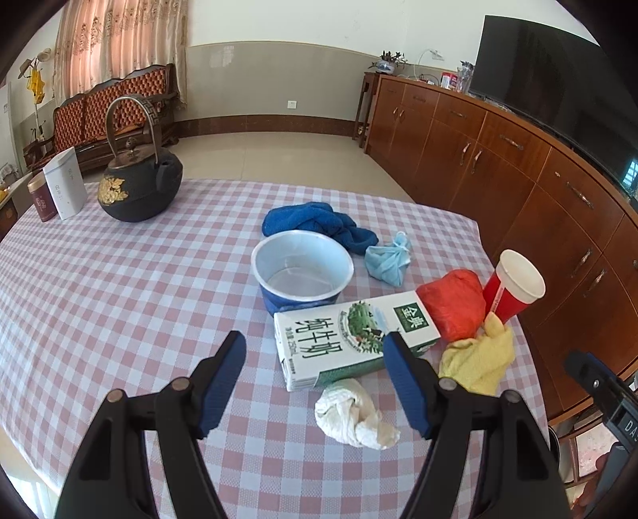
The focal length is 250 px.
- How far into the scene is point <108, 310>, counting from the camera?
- Around 19.4 centimetres
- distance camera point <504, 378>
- Around 18.4 centimetres
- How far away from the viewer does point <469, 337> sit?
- Around 18.2 centimetres
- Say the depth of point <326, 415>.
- Around 14.9 centimetres
